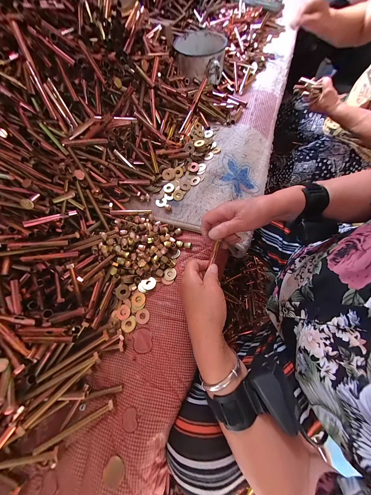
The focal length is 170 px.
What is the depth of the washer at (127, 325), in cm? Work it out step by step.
Endpoints: (129, 316), (129, 333)
Actual size ≈ 2.8 cm
Apparent size = 333 - 316 = 17 px
Distance from the camera = focal length * actual size / apparent size = 170 * 2.8 / 17 = 28.0 cm
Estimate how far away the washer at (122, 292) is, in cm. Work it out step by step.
Endpoints: (128, 285), (117, 298)
Actual size ≈ 2.9 cm
Apparent size = sqrt((128 - 117)^2 + (298 - 285)^2) = 17 px
Distance from the camera = focal length * actual size / apparent size = 170 * 2.9 / 17 = 29.0 cm
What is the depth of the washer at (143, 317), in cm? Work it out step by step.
Endpoints: (142, 308), (142, 324)
Actual size ≈ 2.8 cm
Apparent size = 324 - 308 = 16 px
Distance from the camera = focal length * actual size / apparent size = 170 * 2.8 / 16 = 29.7 cm
